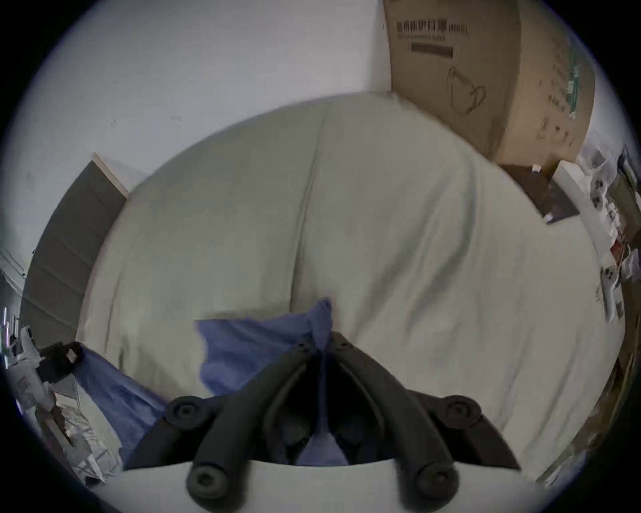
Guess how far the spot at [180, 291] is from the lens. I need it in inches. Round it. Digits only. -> 9
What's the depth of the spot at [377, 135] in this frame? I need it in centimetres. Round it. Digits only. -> 34
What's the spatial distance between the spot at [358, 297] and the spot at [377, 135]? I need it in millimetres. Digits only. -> 344
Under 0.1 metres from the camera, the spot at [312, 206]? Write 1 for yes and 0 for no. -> 0
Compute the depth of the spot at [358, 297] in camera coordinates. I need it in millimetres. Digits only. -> 189
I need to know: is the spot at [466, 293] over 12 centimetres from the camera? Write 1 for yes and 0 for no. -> 1
